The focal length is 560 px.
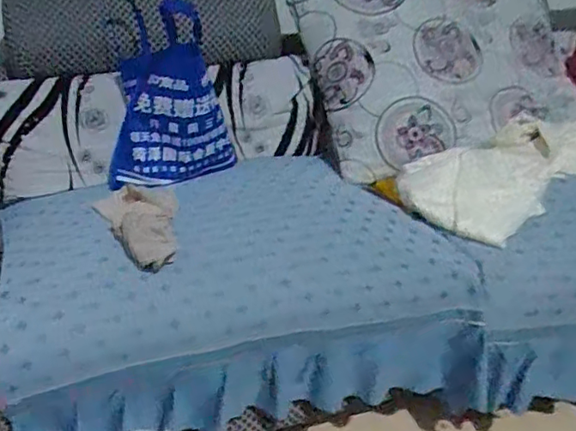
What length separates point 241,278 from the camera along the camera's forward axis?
1.029 meters

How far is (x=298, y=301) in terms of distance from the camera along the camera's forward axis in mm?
1032

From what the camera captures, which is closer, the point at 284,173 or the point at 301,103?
the point at 284,173

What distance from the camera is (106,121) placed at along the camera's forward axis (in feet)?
4.578

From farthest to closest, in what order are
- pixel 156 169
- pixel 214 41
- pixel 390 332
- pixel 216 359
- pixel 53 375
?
pixel 214 41 → pixel 156 169 → pixel 390 332 → pixel 216 359 → pixel 53 375

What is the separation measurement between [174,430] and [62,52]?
95.2cm

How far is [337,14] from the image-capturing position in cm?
146.5

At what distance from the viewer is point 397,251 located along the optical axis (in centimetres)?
116.6

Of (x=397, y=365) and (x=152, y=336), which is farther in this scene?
(x=397, y=365)

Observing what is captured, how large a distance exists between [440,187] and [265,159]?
1.398ft

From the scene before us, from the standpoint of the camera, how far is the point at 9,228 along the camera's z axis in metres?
1.225

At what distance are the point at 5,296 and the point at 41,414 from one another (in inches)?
8.66

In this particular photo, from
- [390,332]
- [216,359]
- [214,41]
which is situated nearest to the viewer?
[216,359]

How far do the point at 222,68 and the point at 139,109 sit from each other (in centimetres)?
37.4

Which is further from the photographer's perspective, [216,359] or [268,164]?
[268,164]

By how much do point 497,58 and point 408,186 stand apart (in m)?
0.508

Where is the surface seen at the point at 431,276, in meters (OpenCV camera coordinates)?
(0.265, 0.115, 1.141)

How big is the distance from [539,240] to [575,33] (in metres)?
0.943

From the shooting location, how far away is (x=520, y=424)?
137.1 cm

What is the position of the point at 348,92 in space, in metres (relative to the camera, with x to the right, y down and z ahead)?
(0.144, -0.312, 1.460)

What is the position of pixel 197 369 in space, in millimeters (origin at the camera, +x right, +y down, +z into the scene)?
(-162, 272, 985)

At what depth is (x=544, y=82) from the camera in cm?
160.5

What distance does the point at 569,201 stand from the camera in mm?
1316
